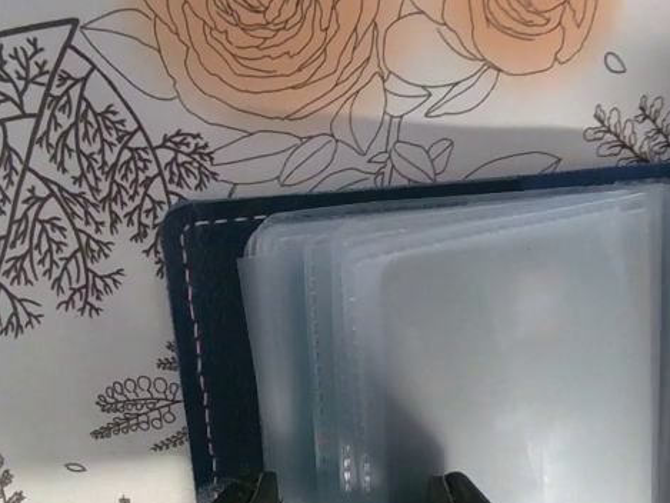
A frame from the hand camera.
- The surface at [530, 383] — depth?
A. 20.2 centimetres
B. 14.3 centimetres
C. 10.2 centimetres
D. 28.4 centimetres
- C
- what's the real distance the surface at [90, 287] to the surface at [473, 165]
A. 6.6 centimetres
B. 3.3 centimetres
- A
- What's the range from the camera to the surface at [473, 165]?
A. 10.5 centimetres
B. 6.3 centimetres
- A
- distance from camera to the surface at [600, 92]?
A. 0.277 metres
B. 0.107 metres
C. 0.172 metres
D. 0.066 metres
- B
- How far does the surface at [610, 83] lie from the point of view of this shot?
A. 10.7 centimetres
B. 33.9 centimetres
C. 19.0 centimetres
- A
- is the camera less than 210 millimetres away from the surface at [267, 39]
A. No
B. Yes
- B
